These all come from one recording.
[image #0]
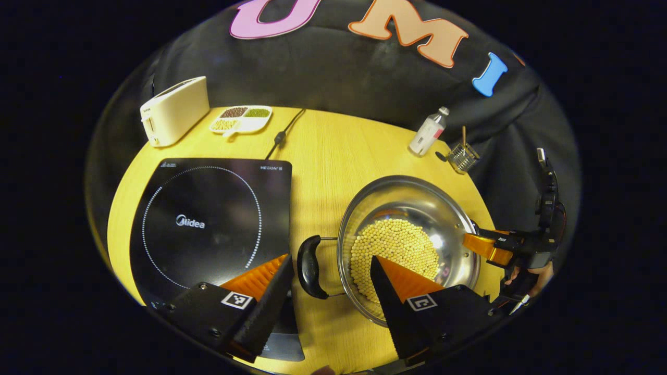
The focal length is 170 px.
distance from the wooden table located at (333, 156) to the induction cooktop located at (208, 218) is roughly 276 mm
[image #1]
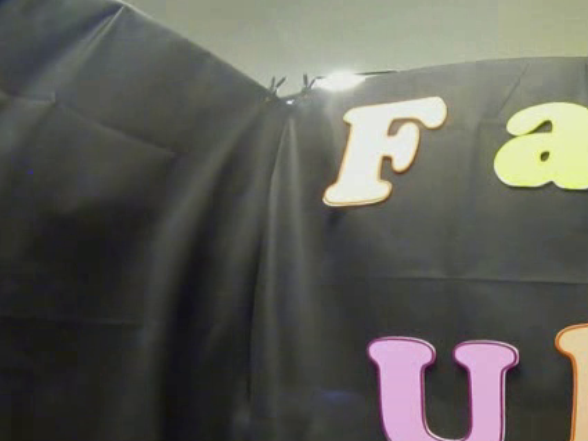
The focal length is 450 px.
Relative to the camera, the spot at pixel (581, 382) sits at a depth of 566 mm.
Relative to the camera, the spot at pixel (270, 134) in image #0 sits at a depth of 357 mm.
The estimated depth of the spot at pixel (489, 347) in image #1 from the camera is 688 mm.
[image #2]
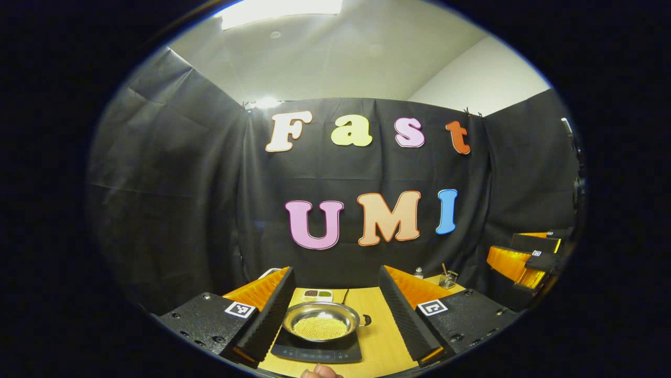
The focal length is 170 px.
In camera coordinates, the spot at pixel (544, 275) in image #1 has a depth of 674 mm.
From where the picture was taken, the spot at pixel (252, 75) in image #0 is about 330 mm away.
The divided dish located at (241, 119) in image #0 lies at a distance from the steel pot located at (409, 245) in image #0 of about 505 mm.
